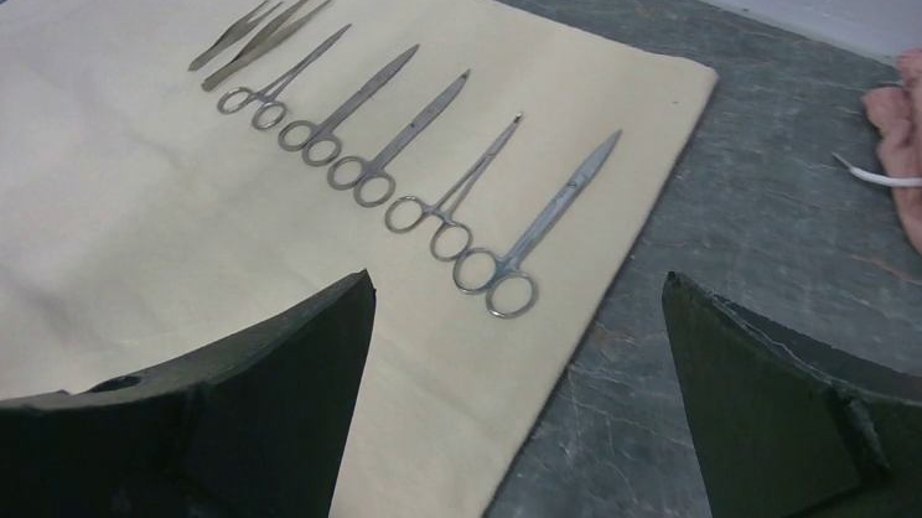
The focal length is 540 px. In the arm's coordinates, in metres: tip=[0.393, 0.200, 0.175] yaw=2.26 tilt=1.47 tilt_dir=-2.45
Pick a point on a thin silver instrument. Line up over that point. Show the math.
Thin silver instrument: pixel (242, 96)
Spot straight below the gripper: (527, 420)
Error right in the image: about -0.222 m
Error up in the image: about 0.243 m
Image right, in the arm's axes = (cos(yaw), sin(yaw)) = (cos(2.26), sin(2.26)) = (-0.636, 0.772)
Image up, in the arm's axes = (-sin(yaw), cos(yaw)) = (-0.772, -0.636)
Move = error right * image right + error up * image up = -0.222 * (-0.636, 0.772) + 0.243 * (-0.772, -0.636) = (-0.046, -0.326) m
Target = tip + move = (0.393, 0.200) + (-0.046, -0.326) = (0.347, -0.126) m
Distance to move = sqrt((-0.046)^2 + (-0.326)^2) = 0.329 m
Lined up already (within 0.02 m)? 0.329 >= 0.02, so no
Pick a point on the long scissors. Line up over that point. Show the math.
Long scissors: pixel (428, 208)
Spot straight below the gripper: (527, 420)
Error right in the image: about -0.065 m
Error up in the image: about 0.134 m
Image right, in the arm's axes = (cos(yaw), sin(yaw)) = (cos(2.26), sin(2.26)) = (-0.636, 0.772)
Image up, in the arm's axes = (-sin(yaw), cos(yaw)) = (-0.772, -0.636)
Move = error right * image right + error up * image up = -0.065 * (-0.636, 0.772) + 0.134 * (-0.772, -0.636) = (-0.062, -0.135) m
Target = tip + move = (0.393, 0.200) + (-0.062, -0.135) = (0.331, 0.065) m
Distance to move = sqrt((-0.062)^2 + (-0.135)^2) = 0.149 m
Lined up already (within 0.02 m)? 0.149 >= 0.02, so no
